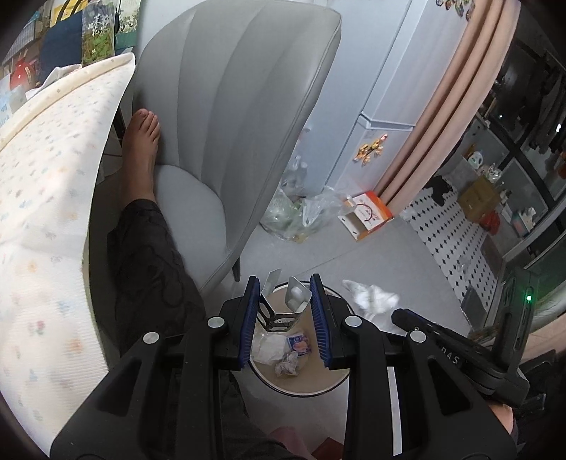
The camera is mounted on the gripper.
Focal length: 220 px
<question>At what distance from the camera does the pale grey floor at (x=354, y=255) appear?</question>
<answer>103.8cm.</answer>
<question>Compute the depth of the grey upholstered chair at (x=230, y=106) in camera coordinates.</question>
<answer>35.9cm.</answer>
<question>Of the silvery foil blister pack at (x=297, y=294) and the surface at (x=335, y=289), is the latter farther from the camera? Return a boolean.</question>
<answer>True</answer>
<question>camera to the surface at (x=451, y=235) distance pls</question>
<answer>139.0cm.</answer>
